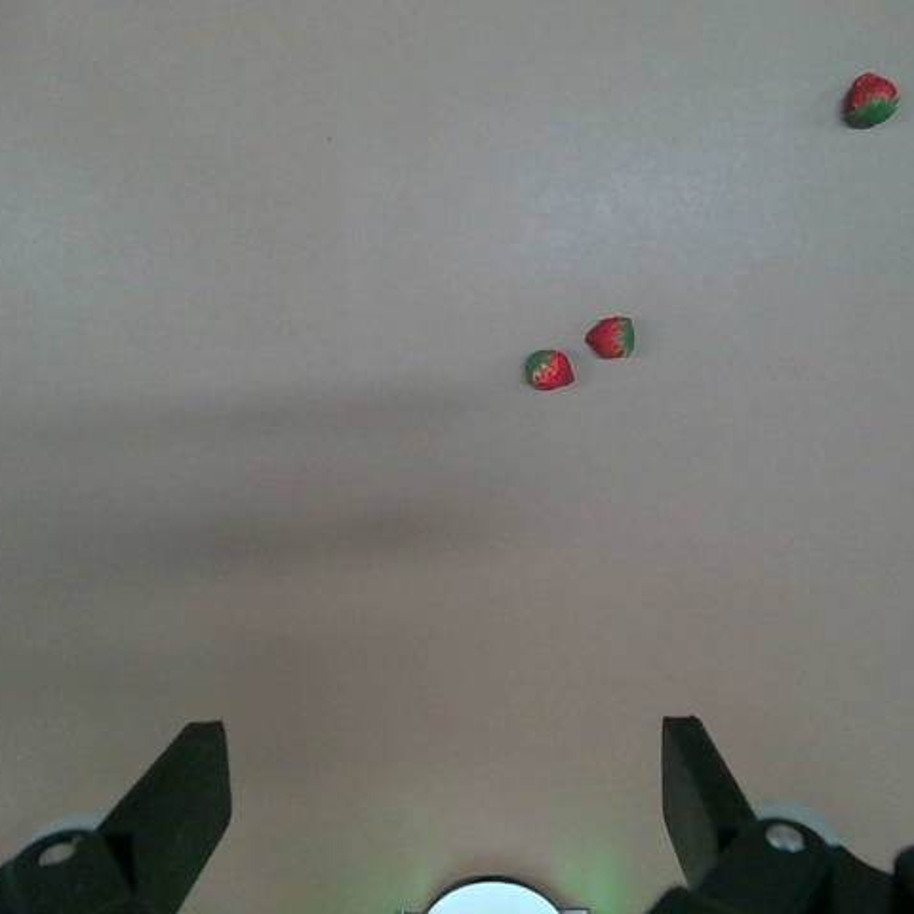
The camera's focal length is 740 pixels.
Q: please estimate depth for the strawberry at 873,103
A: 532 millimeters from the camera.
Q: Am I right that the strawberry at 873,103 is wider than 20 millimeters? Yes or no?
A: Yes.
